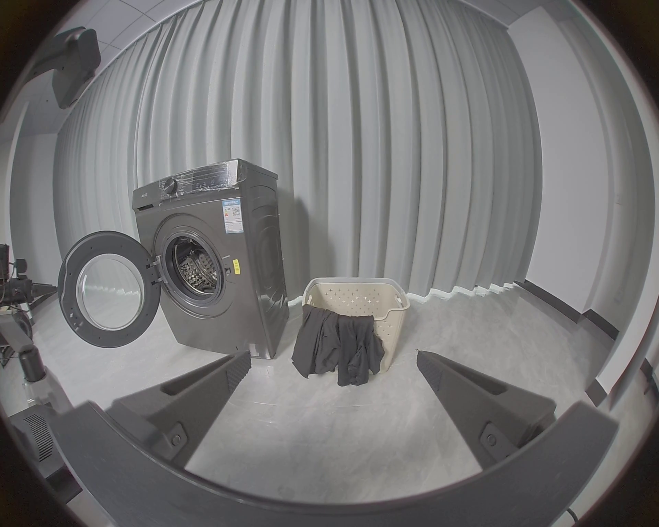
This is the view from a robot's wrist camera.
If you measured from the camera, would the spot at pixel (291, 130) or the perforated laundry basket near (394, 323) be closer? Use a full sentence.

Between the spot at pixel (291, 130) and the perforated laundry basket near (394, 323), the one that comes first in depth is the perforated laundry basket near (394, 323).

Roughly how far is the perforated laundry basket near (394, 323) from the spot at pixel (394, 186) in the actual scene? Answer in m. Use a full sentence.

The direct distance between the perforated laundry basket near (394, 323) and the spot at pixel (394, 186) works out to 0.856 metres.

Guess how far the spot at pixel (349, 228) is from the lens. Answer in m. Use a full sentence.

The z-distance from the camera to the spot at pixel (349, 228) is 1.096 metres.

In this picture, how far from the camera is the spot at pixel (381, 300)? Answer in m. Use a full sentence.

The picture puts the spot at pixel (381, 300) at a depth of 0.819 metres.

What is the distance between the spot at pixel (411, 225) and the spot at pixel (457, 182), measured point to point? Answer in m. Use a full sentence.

A straight line from the spot at pixel (411, 225) to the spot at pixel (457, 182) would be 0.465 metres long.

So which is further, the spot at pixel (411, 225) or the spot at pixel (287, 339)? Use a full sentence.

Ranking the spot at pixel (411, 225) and the spot at pixel (287, 339) by depth, the farther comes out as the spot at pixel (411, 225).

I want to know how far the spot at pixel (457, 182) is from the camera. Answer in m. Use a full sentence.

The z-distance from the camera to the spot at pixel (457, 182) is 0.994 metres.

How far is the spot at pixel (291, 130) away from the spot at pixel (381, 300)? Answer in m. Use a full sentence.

The spot at pixel (291, 130) and the spot at pixel (381, 300) are 1.127 metres apart.

